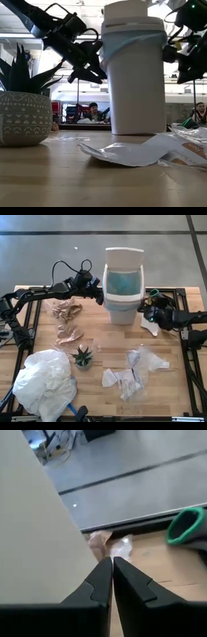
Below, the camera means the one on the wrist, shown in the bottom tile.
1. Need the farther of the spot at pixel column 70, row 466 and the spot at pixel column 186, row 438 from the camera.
The spot at pixel column 70, row 466.
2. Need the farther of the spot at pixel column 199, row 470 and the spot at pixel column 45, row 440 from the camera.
The spot at pixel column 45, row 440.
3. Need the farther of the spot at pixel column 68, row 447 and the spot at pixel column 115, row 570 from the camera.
The spot at pixel column 68, row 447.
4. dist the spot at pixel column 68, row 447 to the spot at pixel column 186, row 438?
1.73 m.
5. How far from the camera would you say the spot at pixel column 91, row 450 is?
2.58 m.
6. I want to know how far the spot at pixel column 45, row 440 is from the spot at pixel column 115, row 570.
3.32 m.
